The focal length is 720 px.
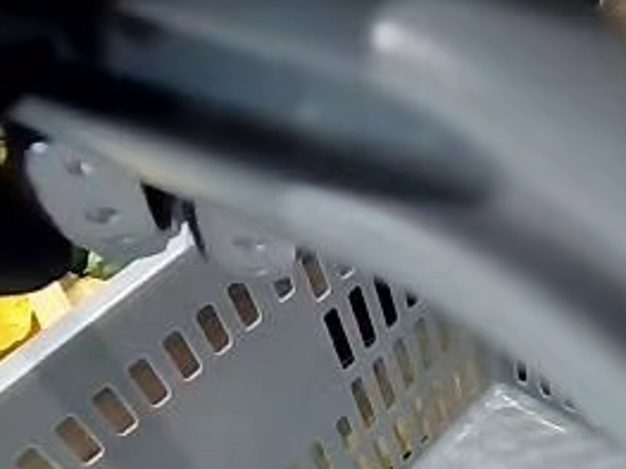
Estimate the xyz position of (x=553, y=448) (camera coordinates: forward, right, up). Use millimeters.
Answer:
(315, 105, -94)

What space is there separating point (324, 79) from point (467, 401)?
11.79 inches

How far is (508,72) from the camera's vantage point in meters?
0.06

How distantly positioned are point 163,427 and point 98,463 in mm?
23

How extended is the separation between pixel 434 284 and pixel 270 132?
0.065 ft

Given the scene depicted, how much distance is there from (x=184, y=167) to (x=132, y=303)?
14.0cm

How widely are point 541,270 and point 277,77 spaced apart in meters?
0.03

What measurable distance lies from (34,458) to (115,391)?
0.096ft

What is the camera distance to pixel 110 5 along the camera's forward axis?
0.06 meters

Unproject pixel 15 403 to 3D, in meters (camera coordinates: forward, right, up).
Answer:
(0.185, -0.080, -0.045)

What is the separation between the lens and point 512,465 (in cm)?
31.6

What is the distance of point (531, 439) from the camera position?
1.058 ft

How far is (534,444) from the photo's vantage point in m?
0.32

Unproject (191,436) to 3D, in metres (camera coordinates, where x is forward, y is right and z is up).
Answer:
(0.231, -0.040, -0.067)

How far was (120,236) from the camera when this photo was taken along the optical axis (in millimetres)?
94

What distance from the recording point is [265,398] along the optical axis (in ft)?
0.82

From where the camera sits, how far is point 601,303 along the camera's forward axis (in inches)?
2.19

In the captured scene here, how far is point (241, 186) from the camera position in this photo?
6.9cm
